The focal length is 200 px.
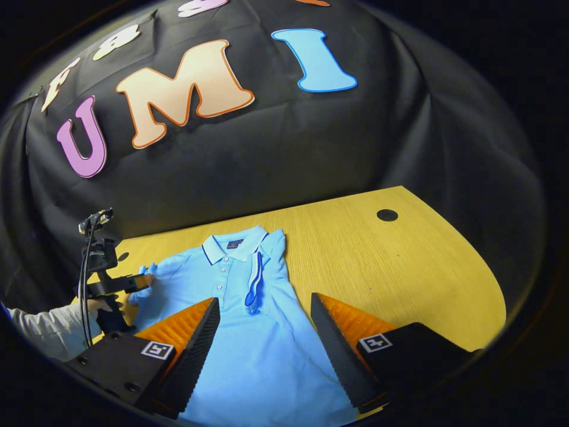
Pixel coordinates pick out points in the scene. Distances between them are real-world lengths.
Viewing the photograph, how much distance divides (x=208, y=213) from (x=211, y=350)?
426 mm

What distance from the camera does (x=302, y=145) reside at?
0.454 m

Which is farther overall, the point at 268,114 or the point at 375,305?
the point at 268,114

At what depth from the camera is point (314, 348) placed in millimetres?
190

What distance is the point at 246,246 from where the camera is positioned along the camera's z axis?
40.6 cm

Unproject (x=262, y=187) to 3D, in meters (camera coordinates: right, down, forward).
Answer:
(-0.058, -0.080, 0.506)

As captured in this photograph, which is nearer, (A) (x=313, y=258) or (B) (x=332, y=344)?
(B) (x=332, y=344)

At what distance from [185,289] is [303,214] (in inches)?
13.82

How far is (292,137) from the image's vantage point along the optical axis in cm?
43.9

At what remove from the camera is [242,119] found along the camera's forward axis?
0.395 metres

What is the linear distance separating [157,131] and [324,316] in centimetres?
52.9

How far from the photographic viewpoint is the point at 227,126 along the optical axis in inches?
15.65

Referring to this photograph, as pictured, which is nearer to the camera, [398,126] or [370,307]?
[370,307]

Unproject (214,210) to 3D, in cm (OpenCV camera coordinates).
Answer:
(-20.2, -1.2, 52.5)

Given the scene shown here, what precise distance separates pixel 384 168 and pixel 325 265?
0.420 m

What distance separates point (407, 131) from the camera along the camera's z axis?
477 millimetres

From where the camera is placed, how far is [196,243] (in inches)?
18.13

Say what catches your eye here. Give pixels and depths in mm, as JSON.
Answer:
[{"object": "wooden table", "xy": [415, 267], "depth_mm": 273}]
